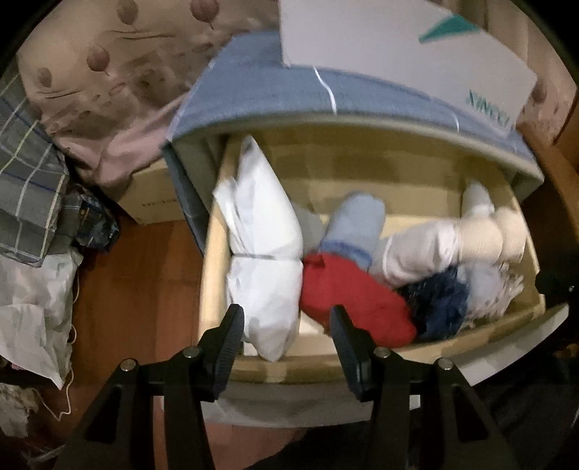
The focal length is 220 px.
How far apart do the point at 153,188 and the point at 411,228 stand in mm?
560

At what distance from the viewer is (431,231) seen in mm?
169

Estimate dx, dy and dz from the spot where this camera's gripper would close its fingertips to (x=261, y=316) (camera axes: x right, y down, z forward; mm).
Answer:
(-18, 15, 26)

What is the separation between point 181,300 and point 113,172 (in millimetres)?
389

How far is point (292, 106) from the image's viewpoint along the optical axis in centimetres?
13.5

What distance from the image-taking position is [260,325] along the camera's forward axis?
0.154 m

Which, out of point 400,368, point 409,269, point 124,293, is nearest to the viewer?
point 400,368

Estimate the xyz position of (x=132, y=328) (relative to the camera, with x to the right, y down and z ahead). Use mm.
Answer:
(-448, 233, 503)

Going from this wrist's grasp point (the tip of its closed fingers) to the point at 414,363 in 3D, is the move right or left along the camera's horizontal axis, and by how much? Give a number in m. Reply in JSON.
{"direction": "right", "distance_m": 0.051}

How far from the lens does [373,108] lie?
0.136 metres

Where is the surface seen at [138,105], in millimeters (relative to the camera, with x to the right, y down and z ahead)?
(-381, -369, 386)

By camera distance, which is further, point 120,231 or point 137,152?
point 120,231

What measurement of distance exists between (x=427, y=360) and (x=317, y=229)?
15.6 centimetres

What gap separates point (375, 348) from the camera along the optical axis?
0.078m

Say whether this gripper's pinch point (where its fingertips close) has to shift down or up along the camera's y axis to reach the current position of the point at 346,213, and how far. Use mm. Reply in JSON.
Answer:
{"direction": "up", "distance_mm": 70}

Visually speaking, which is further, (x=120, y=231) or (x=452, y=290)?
(x=120, y=231)

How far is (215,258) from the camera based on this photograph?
16.6 cm

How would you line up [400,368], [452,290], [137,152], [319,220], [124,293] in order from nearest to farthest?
1. [400,368]
2. [452,290]
3. [319,220]
4. [137,152]
5. [124,293]

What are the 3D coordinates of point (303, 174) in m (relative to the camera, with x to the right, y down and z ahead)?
(0.023, -0.099, 0.287)

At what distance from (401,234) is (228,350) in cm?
18.9

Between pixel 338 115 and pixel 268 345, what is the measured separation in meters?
0.176

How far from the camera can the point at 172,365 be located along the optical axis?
0.212 ft

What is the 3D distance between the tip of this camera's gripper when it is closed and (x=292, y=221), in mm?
72

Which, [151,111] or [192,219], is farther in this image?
[151,111]

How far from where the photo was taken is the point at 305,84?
0.148 meters

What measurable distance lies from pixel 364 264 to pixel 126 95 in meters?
0.630

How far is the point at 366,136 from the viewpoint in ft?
0.911
